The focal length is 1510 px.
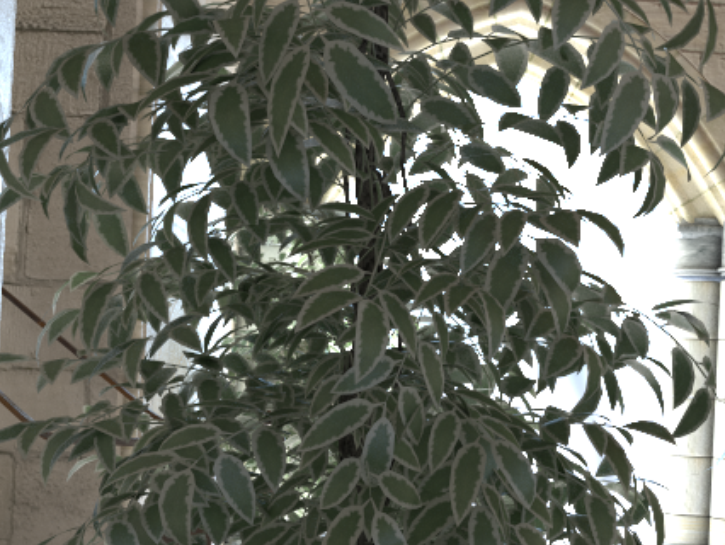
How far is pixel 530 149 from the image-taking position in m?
7.66

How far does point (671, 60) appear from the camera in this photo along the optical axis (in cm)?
134

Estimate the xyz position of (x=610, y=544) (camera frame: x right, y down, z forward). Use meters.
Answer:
(0.22, 0.25, 1.34)

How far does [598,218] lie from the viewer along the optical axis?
3.88ft

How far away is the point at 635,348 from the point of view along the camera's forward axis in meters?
1.49

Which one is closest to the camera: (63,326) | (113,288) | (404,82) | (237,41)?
(237,41)

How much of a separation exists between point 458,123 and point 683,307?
4544mm

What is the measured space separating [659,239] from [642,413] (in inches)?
35.0

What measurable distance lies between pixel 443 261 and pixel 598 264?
6.47m

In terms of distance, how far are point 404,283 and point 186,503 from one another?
11.1 inches

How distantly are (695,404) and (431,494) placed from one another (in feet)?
1.23

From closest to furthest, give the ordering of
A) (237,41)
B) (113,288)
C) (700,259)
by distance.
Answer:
(237,41) < (113,288) < (700,259)

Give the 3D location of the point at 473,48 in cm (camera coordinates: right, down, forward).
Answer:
(44, -87, 597)

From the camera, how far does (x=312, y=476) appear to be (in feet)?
4.19

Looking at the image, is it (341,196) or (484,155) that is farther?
(341,196)

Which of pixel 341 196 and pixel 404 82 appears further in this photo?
pixel 341 196

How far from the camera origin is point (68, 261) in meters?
3.72

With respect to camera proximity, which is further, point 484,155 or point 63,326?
point 63,326

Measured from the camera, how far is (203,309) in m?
1.33

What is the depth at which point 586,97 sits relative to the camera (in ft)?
19.5

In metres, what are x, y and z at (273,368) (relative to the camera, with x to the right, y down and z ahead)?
(-0.09, 0.10, 1.55)

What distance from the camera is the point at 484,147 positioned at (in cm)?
147

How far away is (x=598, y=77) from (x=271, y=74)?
27 centimetres
